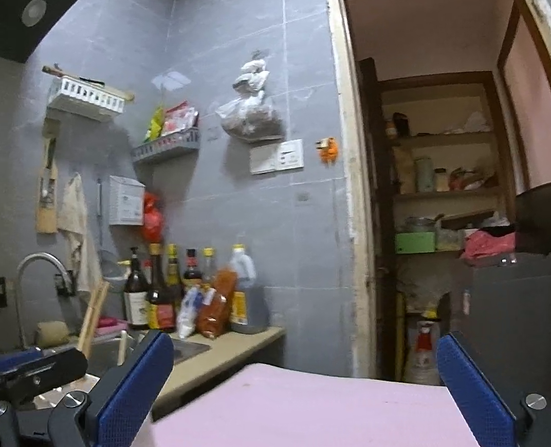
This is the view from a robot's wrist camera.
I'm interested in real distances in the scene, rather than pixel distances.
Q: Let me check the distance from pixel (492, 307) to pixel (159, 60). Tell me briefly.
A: Roughly 1.680 m in a straight line.
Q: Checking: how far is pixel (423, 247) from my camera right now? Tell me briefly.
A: Estimated at 1.767 m.
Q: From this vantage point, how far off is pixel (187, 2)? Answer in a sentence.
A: That's 1.191 m.
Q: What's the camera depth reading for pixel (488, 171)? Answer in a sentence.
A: It's about 1.714 m away.
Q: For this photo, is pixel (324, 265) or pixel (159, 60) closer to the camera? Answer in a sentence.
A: Pixel (324, 265) is nearer the lens.
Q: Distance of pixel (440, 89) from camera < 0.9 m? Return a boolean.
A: false
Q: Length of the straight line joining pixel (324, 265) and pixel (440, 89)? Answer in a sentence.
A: My estimate is 1.755 m.
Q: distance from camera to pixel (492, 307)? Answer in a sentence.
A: The camera is 0.929 m from pixel (492, 307).
